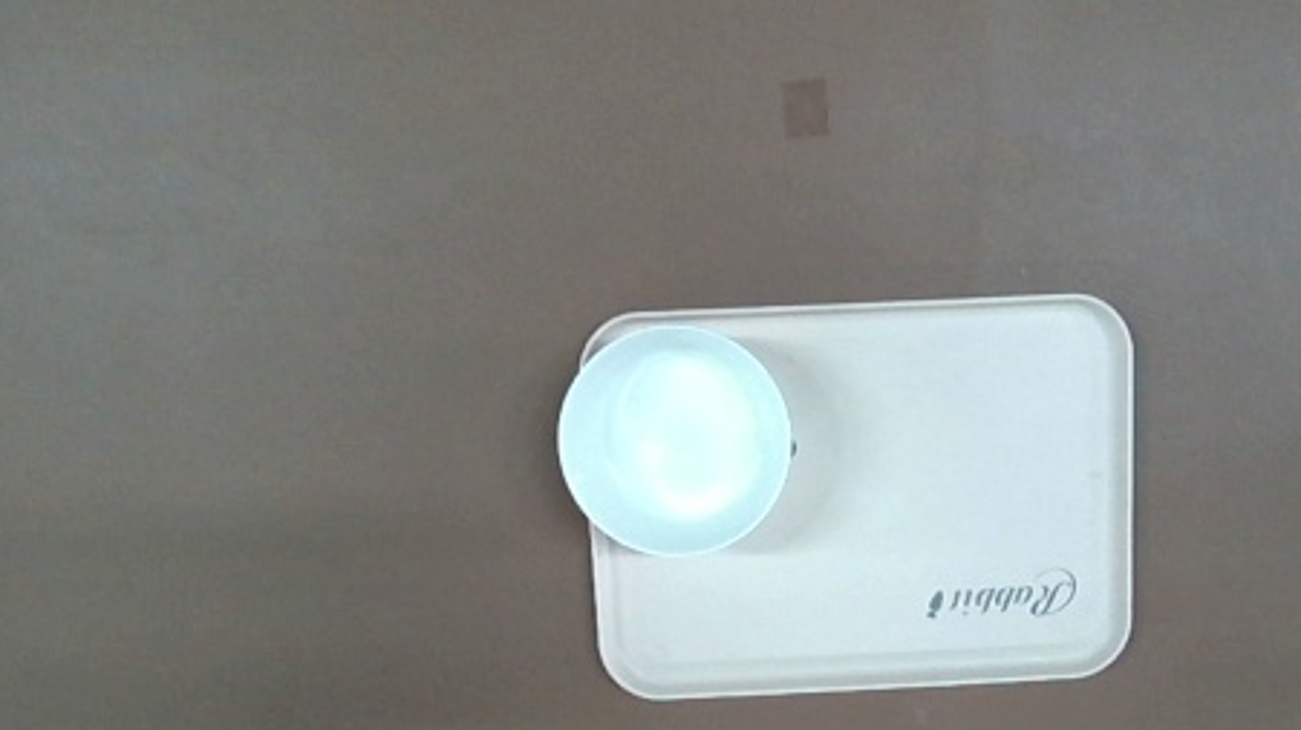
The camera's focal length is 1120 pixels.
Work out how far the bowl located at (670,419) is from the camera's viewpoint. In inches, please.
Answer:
about 23.9 in
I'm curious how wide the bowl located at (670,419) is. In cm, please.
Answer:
about 12.1 cm
